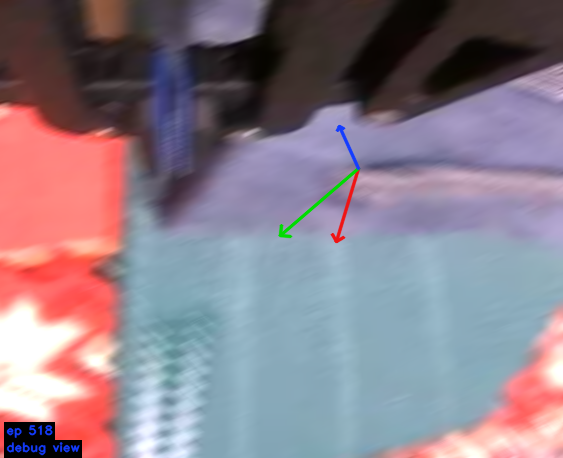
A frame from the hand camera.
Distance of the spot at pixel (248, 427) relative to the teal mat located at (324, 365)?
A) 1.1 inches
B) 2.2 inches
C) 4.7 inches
B
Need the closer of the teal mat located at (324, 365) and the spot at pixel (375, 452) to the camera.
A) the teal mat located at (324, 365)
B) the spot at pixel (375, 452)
A
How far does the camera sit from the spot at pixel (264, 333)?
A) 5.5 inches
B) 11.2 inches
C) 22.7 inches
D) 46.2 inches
B
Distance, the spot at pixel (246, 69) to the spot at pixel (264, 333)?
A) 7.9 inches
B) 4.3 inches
A
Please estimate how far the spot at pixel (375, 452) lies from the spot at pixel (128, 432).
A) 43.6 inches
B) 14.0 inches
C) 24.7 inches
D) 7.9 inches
D
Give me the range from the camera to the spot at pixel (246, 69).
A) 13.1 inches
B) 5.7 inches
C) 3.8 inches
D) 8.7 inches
C
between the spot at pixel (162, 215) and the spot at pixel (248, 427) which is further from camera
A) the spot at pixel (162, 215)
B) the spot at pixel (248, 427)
B
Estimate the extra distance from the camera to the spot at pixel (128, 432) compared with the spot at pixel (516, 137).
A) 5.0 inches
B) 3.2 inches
B
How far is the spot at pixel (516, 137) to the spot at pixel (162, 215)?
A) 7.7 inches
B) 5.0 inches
B
